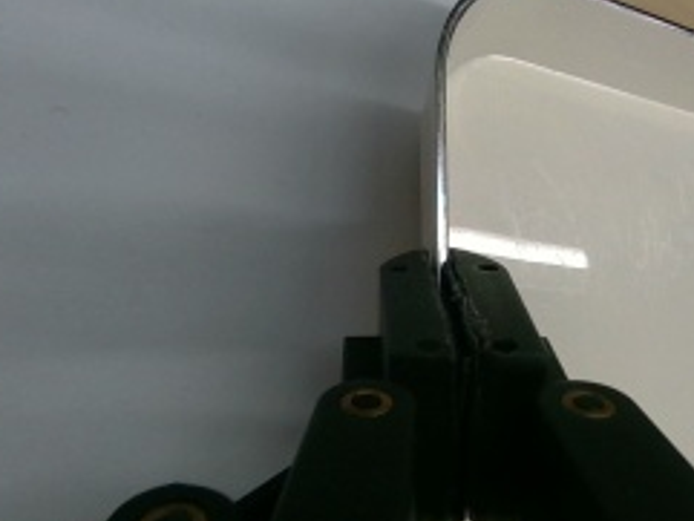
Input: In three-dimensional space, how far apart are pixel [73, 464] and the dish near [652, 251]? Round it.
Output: Around 16 centimeters, point to point.
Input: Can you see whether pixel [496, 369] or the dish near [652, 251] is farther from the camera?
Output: That's the dish near [652, 251].
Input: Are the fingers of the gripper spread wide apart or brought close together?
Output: Brought close together
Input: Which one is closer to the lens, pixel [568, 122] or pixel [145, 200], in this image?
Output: Pixel [145, 200] is in front.
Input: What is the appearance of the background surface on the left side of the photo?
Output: Plain, smooth and pale grey
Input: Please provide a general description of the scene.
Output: A dark two-fingered gripper reaches up from the bottom of the view, with its fingertips at the edge of a glossy off-white object. The object has rounded corners and a shiny rim, and a bright reflection is visible on it. A plain pale grey surface fills the left side, and a small tan area appears at the top right corner.
